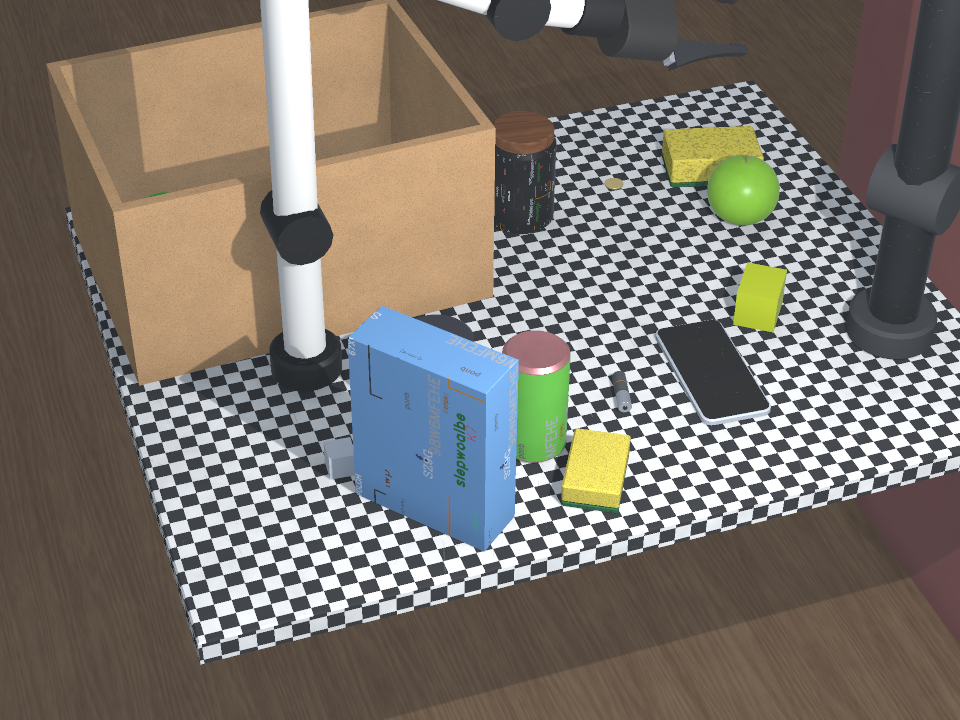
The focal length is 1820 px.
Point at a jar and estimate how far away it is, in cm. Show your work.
Location: (524, 172)
Edges: (524, 111), (526, 233)
Size in the image = sqrt((526 - 524)^2 + (233 - 111)^2) = 122 px
Real size ≈ 13.9 cm
Depth = focal length * real size / size in the image = 1820 * 13.9 / 122 = 207.4 cm
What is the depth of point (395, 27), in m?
2.06
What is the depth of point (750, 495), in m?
1.77
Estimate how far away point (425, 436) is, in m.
1.66
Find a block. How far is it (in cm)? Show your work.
Location: (339, 458)
Edges: (336, 439), (342, 476)
Size in the image = sqrt((342 - 336)^2 + (476 - 439)^2) = 37 px
Real size ≈ 3.7 cm
Depth = focal length * real size / size in the image = 1820 * 3.7 / 37 = 182.0 cm
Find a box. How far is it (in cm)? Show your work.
Location: (434, 426)
Edges: (352, 426), (516, 431)
Size in the image = sqrt((516 - 352)^2 + (431 - 426)^2) = 164 px
Real size ≈ 16.0 cm
Depth = focal length * real size / size in the image = 1820 * 16.0 / 164 = 177.6 cm
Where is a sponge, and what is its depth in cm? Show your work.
Location: (704, 152)
Edges: (662, 158), (762, 154)
Size in the image = sqrt((762 - 662)^2 + (158 - 154)^2) = 100 px
Real size ≈ 11.9 cm
Depth = focal length * real size / size in the image = 1820 * 11.9 / 100 = 216.6 cm
